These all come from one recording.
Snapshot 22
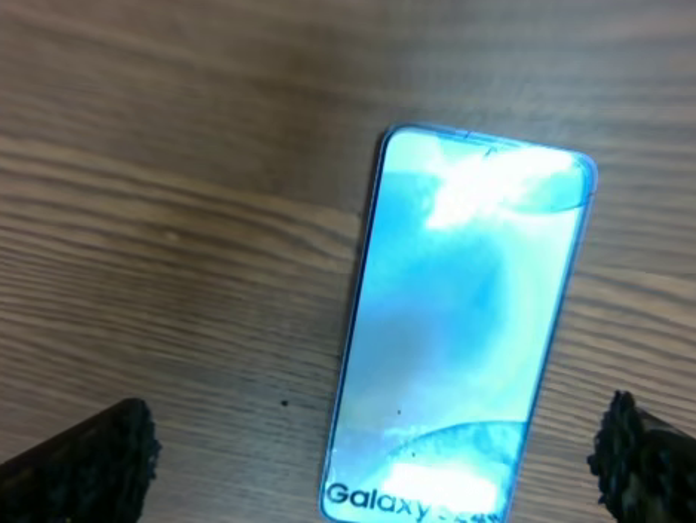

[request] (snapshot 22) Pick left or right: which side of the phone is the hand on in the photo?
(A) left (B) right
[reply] A
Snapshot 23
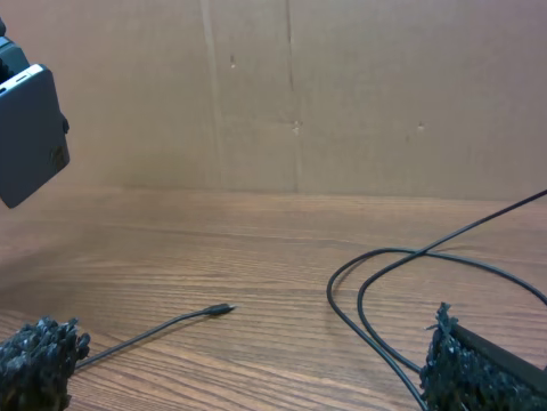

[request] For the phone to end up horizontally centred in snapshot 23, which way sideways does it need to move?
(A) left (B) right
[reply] B
